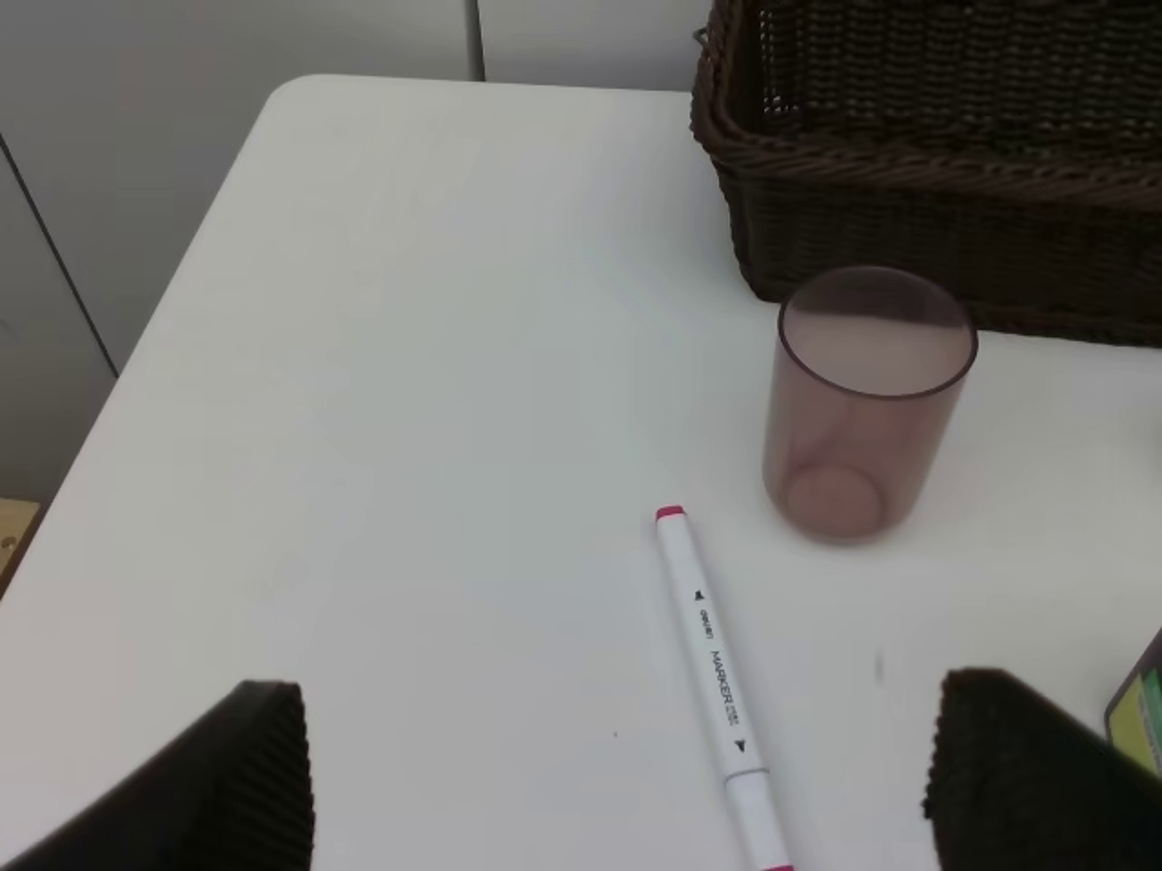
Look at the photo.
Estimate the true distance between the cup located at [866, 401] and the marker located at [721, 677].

It comes to 10.1 centimetres.

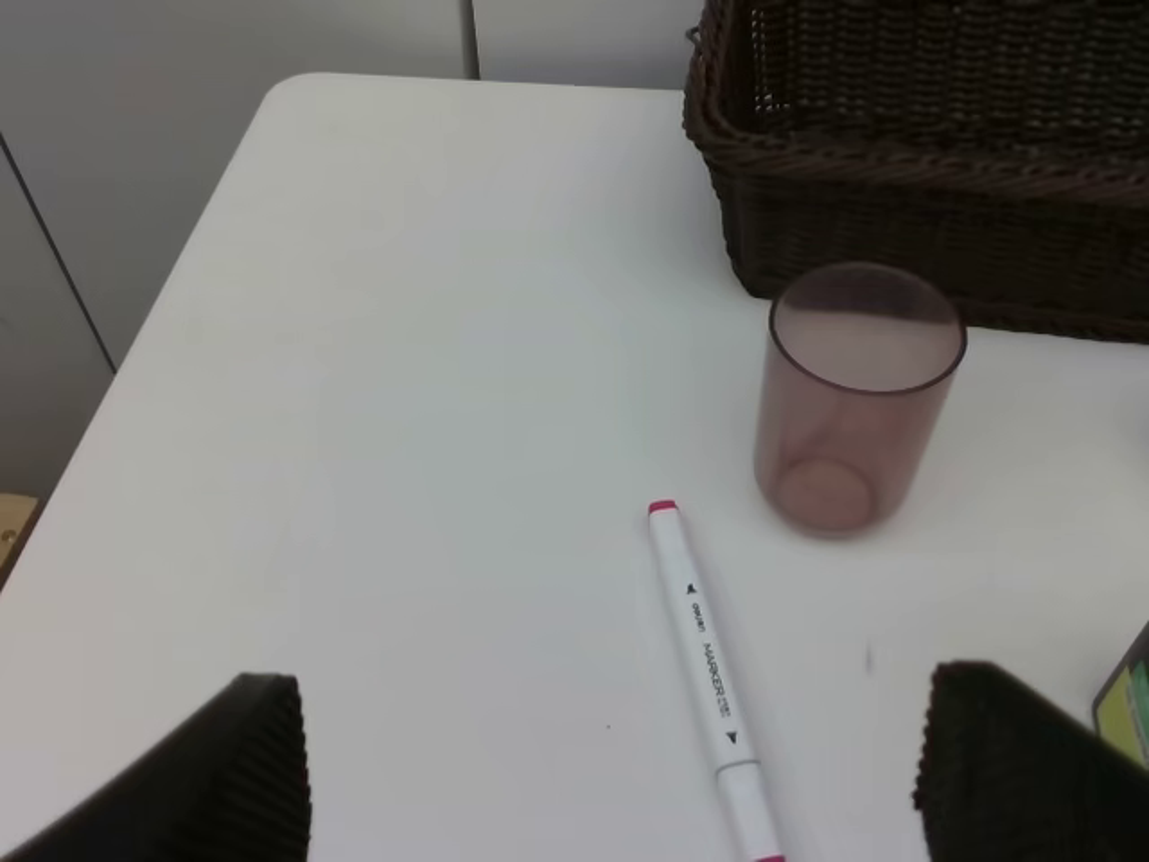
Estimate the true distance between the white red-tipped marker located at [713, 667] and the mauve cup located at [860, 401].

It comes to 9.9 centimetres.

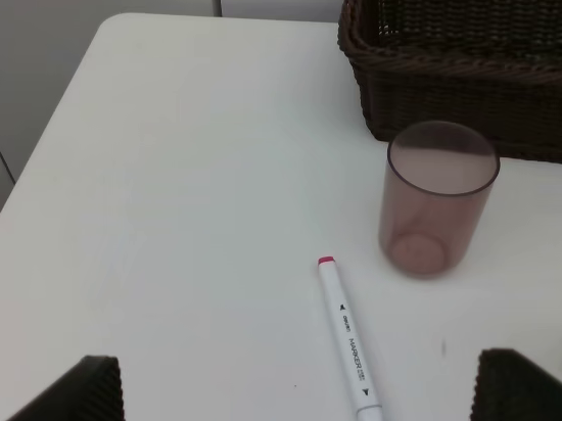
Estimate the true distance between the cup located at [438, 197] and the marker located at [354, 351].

It comes to 10.1 centimetres.

